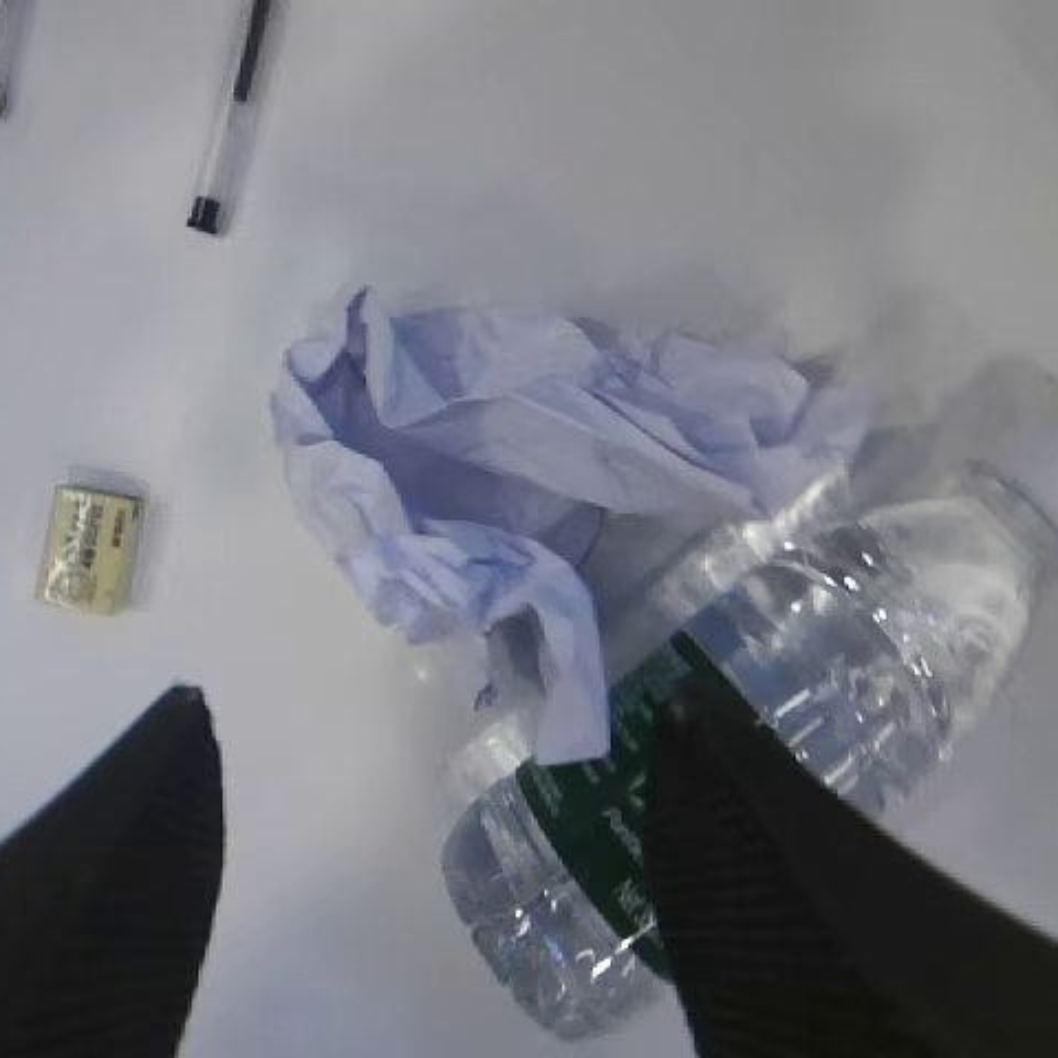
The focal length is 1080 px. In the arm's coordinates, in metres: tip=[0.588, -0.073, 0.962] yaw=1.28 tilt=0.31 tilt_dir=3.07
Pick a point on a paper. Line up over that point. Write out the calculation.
Paper: pixel (459, 441)
Where the gripper would land: (445, 581)
Error right in the image ≈ 0.000 m
Error up in the image ≈ 0.020 m
Image right, in the arm's axes = (cos(yaw), sin(yaw)) = (cos(1.28), sin(1.28)) = (0.287, 0.958)
Image up, in the arm's axes = (-sin(yaw), cos(yaw)) = (-0.958, 0.287)
Move = error right × image right + error up × image up = 0.000 × (0.287, 0.958) + 0.020 × (-0.958, 0.287) = (-0.019, 0.006) m
Goal = tip + move = (0.588, -0.073) + (-0.019, 0.006) = (0.569, -0.067) m
Length of the move = √((-0.019)² + 0.006²) = 0.01992 m
Lined up before the move (within 0.02 m)? 0.01992 < 0.02, so yes
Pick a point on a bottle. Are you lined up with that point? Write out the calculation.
Bottle: pixel (869, 638)
Where the gripper would land: (445, 581)
Error right in the image ≈ 0.090 m
Error up in the image ≈ -0.021 m
Image right, in the arm's axes = (cos(yaw), sin(yaw)) = (cos(1.28), sin(1.28)) = (0.287, 0.958)
Image up, in the arm's axes = (-sin(yaw), cos(yaw)) = (-0.958, 0.287)
Move = error right × image right + error up × image up = 0.090 × (0.287, 0.958) + (-0.021) × (-0.958, 0.287) = (0.046, 0.080) m
Goal = tip + move = (0.588, -0.073) + (0.046, 0.080) = (0.634, 0.007) m
Length of the move = √(0.046² + 0.080²) = 0.092 m
Lined up (within 0.02 m)? 0.092 ≥ 0.02, so no
